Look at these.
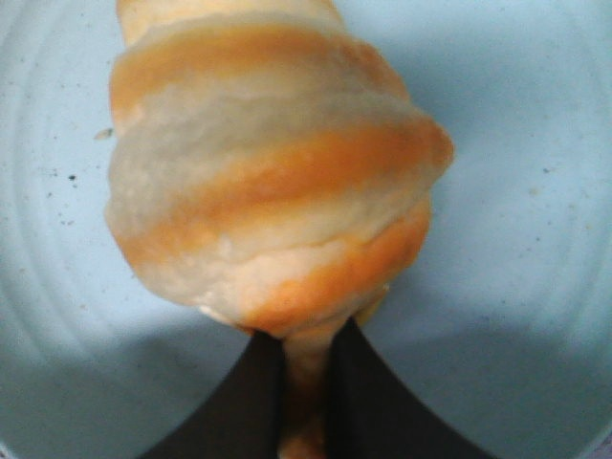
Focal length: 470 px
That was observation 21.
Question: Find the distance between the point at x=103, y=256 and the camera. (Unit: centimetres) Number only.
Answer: 13.5

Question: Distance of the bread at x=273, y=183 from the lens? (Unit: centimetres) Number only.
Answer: 8.8

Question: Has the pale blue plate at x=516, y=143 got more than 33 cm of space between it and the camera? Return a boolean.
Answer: false

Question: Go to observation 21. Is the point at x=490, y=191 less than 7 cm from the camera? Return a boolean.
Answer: false

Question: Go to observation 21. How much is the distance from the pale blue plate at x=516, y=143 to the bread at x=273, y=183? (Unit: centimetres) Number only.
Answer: 9.3

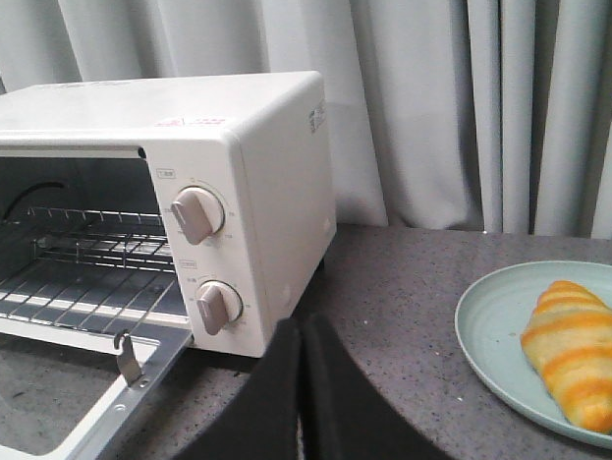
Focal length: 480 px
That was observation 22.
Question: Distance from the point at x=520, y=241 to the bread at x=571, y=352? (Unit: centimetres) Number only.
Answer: 22.7

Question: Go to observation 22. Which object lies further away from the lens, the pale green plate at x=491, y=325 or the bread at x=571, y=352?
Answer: pale green plate

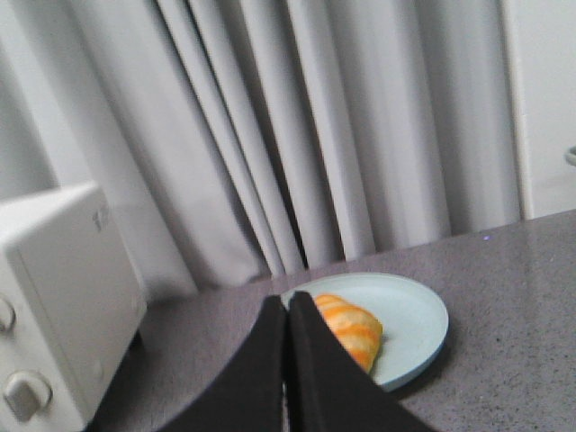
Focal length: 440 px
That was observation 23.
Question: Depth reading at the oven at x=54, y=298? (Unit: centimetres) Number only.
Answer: 36.8

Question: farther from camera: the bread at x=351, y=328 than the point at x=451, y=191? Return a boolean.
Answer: false

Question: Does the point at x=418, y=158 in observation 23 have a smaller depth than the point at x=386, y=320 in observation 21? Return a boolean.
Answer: false

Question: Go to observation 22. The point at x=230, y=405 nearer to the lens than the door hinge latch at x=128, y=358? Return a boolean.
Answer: true

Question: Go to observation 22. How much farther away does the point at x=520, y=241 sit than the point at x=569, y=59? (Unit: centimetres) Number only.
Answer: 7.3

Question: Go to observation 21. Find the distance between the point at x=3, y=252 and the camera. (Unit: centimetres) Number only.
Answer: 13.0

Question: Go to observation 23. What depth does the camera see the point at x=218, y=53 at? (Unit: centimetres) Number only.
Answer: 57.9

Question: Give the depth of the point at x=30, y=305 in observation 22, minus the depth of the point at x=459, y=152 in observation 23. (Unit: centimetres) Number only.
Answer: -18.9

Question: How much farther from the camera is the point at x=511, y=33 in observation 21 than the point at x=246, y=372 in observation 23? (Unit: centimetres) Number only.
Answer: 7.3

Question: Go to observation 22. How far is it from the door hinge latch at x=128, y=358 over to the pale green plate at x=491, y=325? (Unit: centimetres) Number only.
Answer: 29.4

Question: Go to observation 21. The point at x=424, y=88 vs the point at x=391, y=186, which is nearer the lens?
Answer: point at x=391, y=186

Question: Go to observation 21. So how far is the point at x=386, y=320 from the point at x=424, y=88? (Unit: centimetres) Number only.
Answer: 7.3

